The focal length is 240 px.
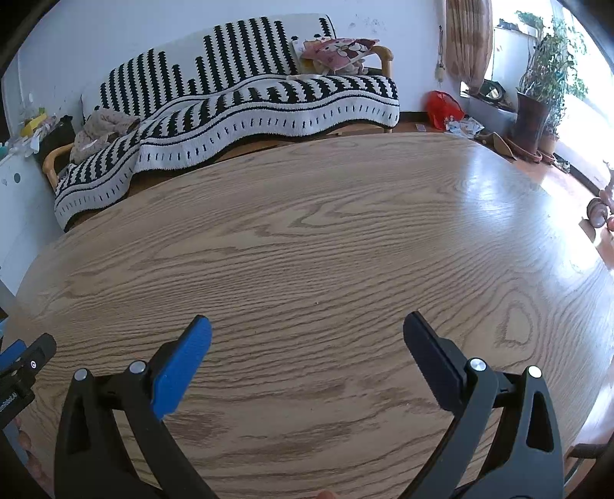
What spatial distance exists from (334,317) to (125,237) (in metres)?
0.297

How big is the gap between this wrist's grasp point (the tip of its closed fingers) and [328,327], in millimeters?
34

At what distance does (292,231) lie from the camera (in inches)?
8.91

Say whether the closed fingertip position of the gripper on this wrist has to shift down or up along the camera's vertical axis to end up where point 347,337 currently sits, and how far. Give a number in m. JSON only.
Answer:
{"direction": "down", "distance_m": 0.022}

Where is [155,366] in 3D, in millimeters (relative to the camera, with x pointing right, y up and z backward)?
(-56, -42, -65)

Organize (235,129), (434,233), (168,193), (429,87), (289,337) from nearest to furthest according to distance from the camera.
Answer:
(289,337)
(434,233)
(168,193)
(235,129)
(429,87)

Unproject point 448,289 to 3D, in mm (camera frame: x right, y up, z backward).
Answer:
(113, -31, -164)

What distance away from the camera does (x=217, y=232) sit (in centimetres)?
23.7

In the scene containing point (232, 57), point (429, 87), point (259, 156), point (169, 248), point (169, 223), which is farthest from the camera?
point (429, 87)

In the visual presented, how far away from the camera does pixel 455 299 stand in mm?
157

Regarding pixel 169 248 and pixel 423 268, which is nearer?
pixel 423 268

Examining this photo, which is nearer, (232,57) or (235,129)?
(235,129)

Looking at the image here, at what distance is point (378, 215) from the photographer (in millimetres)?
230

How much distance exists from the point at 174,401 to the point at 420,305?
16.4 cm

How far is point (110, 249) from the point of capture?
0.804 feet

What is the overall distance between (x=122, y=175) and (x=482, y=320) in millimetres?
1029

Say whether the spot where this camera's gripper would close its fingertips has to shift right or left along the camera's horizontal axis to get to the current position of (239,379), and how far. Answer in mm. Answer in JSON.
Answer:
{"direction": "left", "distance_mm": 47}

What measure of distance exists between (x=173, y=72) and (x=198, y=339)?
1422 millimetres

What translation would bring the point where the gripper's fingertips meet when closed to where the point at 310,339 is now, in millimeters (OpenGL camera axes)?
(0, -23, -23)

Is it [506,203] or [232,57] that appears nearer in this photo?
[506,203]

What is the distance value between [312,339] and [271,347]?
2.9cm

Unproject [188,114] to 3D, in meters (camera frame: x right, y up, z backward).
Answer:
(-0.437, 0.503, -0.676)

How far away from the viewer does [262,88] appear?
2.446 feet

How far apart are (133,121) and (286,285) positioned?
44.33 inches

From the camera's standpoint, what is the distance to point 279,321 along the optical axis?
0.163 meters

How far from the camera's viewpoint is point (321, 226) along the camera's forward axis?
0.227 metres

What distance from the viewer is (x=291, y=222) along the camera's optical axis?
0.773ft
